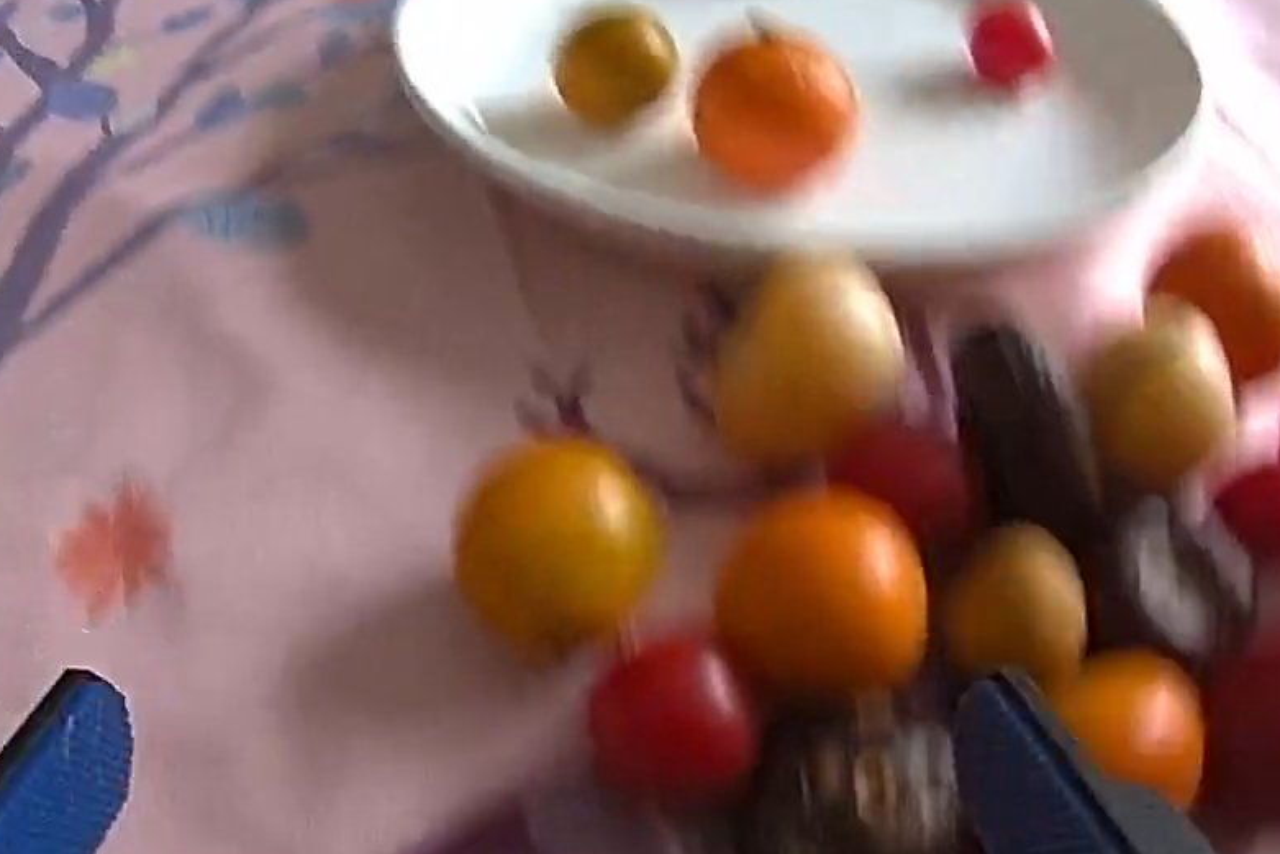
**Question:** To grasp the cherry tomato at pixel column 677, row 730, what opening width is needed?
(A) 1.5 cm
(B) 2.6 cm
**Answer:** B

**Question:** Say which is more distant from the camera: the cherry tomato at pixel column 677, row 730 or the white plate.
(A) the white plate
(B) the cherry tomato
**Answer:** A

